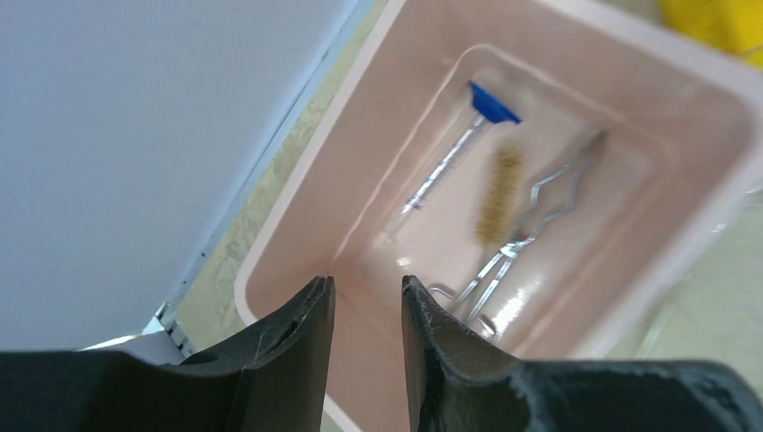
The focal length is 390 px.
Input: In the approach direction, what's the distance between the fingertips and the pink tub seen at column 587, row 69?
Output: 15.0 centimeters
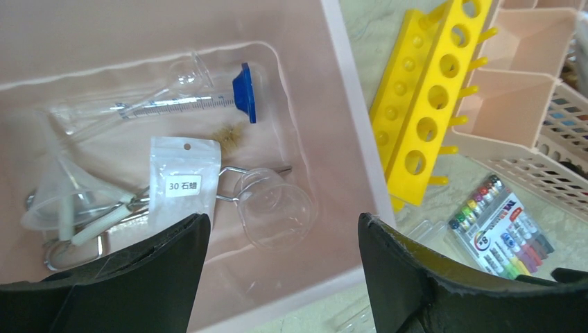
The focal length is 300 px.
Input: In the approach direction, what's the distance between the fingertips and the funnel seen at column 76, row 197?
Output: 7.5 centimeters
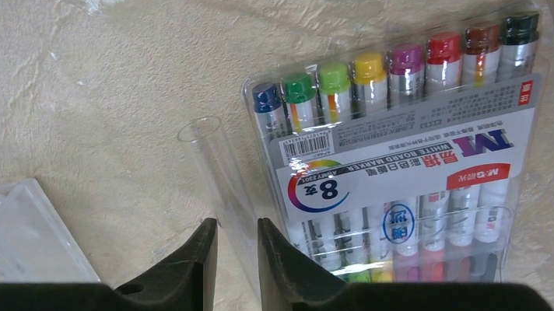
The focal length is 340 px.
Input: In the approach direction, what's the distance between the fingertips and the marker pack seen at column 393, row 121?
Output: 1.5 centimeters
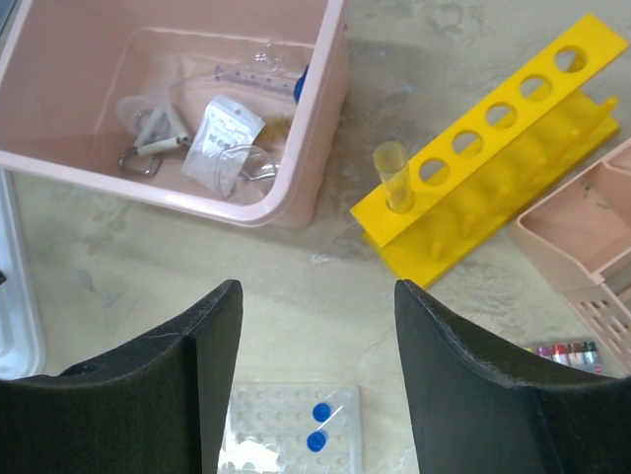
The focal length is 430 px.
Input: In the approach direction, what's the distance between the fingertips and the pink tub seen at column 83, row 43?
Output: 33.3 centimeters
